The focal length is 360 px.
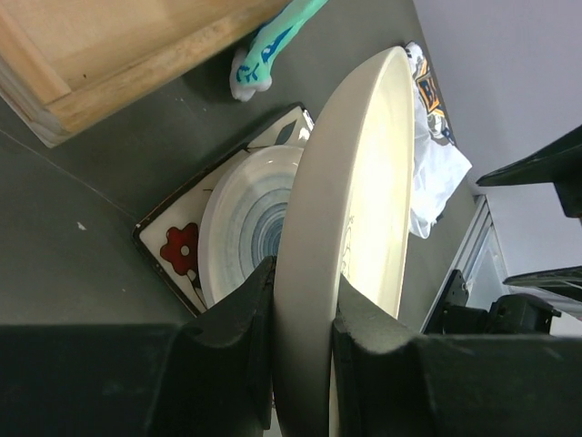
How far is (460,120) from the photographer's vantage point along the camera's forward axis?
0.69m

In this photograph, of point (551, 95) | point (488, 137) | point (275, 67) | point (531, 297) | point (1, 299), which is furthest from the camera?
point (488, 137)

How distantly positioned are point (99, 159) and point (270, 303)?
19.5 centimetres

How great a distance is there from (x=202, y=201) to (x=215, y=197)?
0.049ft

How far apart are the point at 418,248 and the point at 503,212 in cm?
34.3

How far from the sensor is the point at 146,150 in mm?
261

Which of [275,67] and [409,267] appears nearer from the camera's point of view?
[275,67]

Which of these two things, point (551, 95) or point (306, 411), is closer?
point (306, 411)

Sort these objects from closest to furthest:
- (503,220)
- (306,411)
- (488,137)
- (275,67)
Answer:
(306,411) < (275,67) < (488,137) < (503,220)

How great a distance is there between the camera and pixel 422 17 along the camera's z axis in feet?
2.01

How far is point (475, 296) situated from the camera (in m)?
0.69

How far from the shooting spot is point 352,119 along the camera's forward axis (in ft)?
0.33

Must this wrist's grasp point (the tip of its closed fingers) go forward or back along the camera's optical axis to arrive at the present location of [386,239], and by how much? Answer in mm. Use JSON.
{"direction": "forward", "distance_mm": 93}

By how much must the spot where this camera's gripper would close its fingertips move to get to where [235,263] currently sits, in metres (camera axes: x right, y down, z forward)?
(-0.049, 0.016, 0.132)

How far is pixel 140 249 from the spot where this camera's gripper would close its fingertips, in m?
0.14

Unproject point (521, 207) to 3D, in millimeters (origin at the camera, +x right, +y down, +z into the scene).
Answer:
(470, -25, 732)

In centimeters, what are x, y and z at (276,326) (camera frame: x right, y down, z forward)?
(-0.5, 2.9, 9.5)

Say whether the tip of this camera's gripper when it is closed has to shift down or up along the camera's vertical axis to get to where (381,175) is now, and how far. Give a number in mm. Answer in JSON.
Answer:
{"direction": "up", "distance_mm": 46}

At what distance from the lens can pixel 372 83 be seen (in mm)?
109

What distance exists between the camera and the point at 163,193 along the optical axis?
26.8cm

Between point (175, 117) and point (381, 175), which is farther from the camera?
point (175, 117)

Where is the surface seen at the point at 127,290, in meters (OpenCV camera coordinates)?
(-0.118, 0.050, 0.248)

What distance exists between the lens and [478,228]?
2.368 ft

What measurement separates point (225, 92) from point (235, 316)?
266 mm

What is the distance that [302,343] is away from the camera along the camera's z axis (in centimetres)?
9.0

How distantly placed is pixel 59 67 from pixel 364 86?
0.683 ft

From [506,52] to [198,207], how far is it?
23.14 inches
